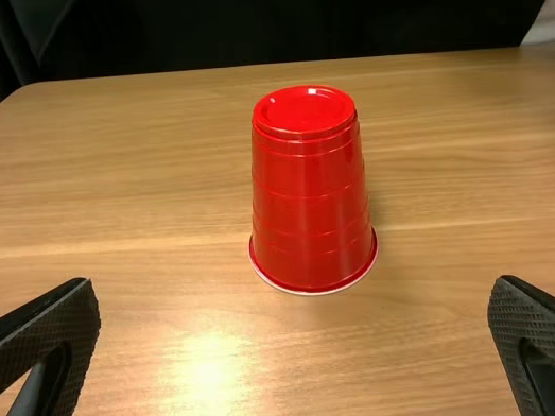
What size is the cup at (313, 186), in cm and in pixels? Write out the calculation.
Actual size ≈ 13.5 cm
Endpoints: (313, 85), (313, 293)
Size in the image = 293 - 85 = 208 px
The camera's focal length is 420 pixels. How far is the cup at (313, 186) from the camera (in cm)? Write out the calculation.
Depth = focal length * actual size / size in the image = 420 * 13.5 / 208 = 27.3 cm
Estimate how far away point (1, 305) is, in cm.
28.2
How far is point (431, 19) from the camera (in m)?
0.621
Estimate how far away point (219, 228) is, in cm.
33.2
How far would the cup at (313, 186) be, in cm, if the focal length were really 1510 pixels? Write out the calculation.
Depth = focal length * actual size / size in the image = 1510 * 13.5 / 208 = 98.0 cm
